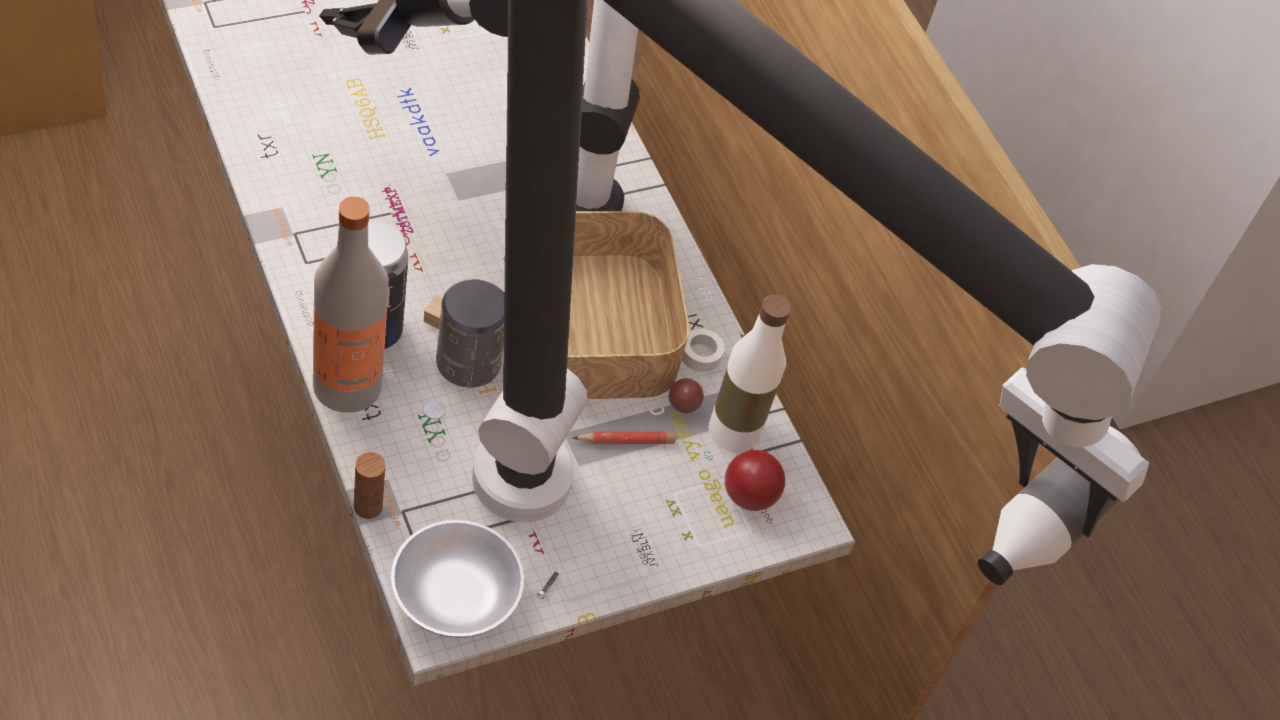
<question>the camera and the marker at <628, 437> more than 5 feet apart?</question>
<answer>yes</answer>
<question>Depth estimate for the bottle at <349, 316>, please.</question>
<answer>6.3 feet</answer>
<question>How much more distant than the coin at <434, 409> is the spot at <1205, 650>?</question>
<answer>3.3 feet</answer>
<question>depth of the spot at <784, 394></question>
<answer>8.9 feet</answer>
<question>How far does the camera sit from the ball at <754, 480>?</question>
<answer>6.6 feet</answer>
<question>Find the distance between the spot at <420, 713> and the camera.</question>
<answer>9.2 feet</answer>
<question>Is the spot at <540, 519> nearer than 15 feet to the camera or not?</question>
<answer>yes</answer>
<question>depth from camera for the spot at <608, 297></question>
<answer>7.2 feet</answer>
